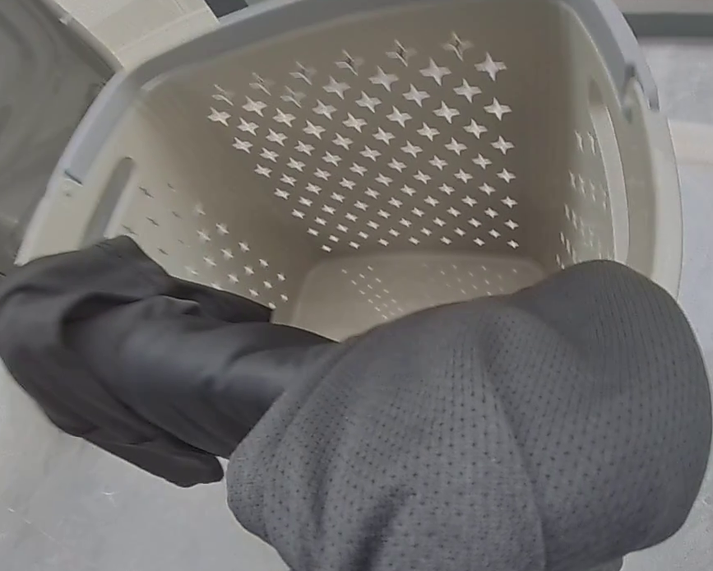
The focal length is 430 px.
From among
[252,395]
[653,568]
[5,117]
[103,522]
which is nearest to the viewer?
[252,395]

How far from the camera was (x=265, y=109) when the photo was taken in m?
0.36

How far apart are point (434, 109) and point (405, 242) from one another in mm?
218

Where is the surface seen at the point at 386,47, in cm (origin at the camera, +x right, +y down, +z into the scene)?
(2.1, -16.9, 28.2)

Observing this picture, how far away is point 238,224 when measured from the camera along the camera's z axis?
47.0 cm

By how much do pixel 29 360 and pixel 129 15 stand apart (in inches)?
35.28

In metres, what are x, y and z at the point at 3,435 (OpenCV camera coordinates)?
(-0.787, 0.325, 0.751)

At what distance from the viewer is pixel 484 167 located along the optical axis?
1.208 feet

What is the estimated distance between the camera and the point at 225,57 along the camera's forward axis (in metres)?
0.32

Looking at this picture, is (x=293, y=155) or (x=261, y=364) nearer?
(x=261, y=364)

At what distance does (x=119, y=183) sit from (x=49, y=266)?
12.5 centimetres

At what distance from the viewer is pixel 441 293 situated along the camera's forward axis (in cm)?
50.8

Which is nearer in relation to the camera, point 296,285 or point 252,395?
point 252,395

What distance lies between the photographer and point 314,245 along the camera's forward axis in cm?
56.1

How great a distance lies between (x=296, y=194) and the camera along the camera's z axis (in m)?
0.47

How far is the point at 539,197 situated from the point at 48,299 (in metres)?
0.39

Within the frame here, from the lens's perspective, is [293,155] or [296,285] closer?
[293,155]

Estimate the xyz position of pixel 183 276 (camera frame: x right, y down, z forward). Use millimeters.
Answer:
(-172, -9, 409)

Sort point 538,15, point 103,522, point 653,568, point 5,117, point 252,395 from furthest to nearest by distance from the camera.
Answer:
point 103,522 → point 5,117 → point 653,568 → point 538,15 → point 252,395

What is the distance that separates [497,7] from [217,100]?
246 millimetres

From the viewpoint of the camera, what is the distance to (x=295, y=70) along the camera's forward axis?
1.038 ft

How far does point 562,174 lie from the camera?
29.9 cm

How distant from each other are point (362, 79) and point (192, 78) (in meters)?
0.15
